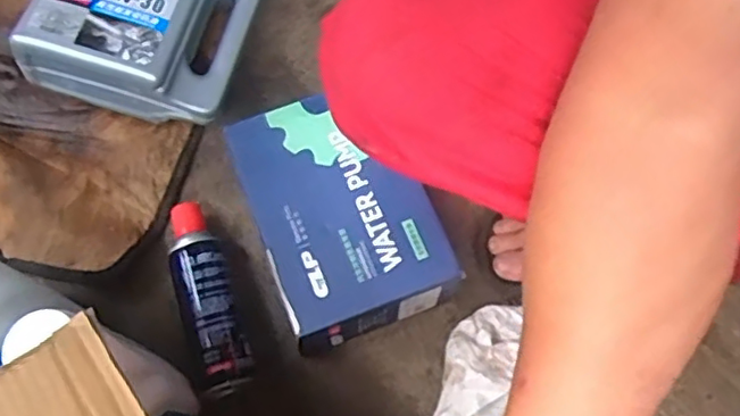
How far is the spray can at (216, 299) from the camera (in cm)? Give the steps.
Opposite edges: (180, 202), (231, 392)
Real span ~ 19.9 cm
Apparent span = sqrt((231 - 180)**2 + (392 - 202)**2) = 197 px
Focal length ~ 680 px
Depth = focal length * real span / apparent span = 680 * 19.9 / 197 = 68.7 cm
